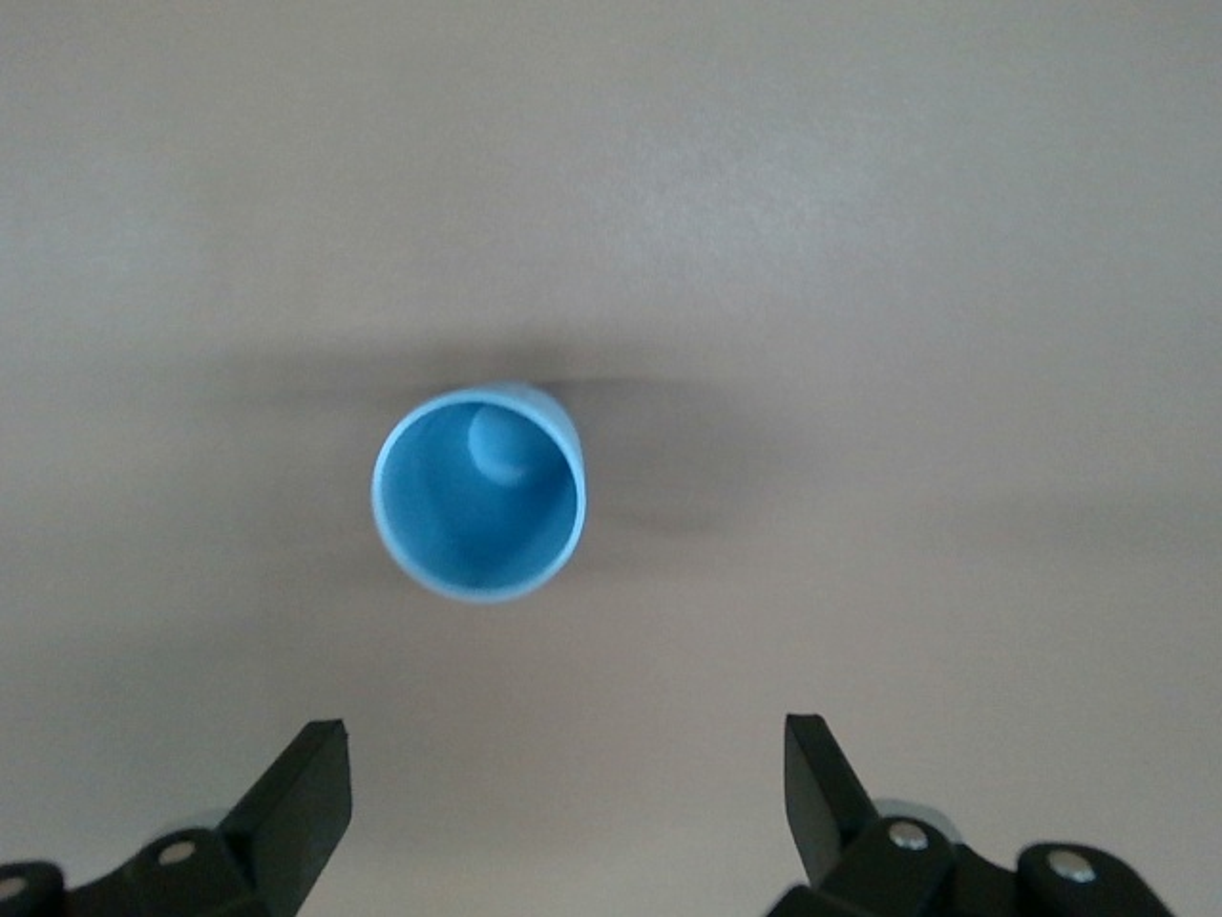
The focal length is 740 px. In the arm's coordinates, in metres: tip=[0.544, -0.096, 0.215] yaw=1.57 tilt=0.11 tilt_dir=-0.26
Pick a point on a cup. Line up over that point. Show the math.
Cup: pixel (476, 491)
Where the gripper would land: (602, 485)
Offset right in the picture ≈ -0.060 m
Offset up in the picture ≈ 0.001 m
Picture right, in the arm's axes = (cos(yaw), sin(yaw)) = (cos(1.57), sin(1.57)) = (0.001, 1.000)
Picture up, in the arm's axes = (-sin(yaw), cos(yaw)) = (-1.000, 0.001)
Move = offset right × picture right + offset up × picture up = -0.060 × (0.001, 1.000) + 0.001 × (-1.000, 0.001) = (-0.001, -0.060) m
Target = tip + move = (0.544, -0.096) + (-0.001, -0.060) = (0.543, -0.156) m
Length of the move = √((-0.001)² + (-0.060)²) = 0.060 m
Lined up already (within 0.02 m)? 0.060 ≥ 0.02, so no
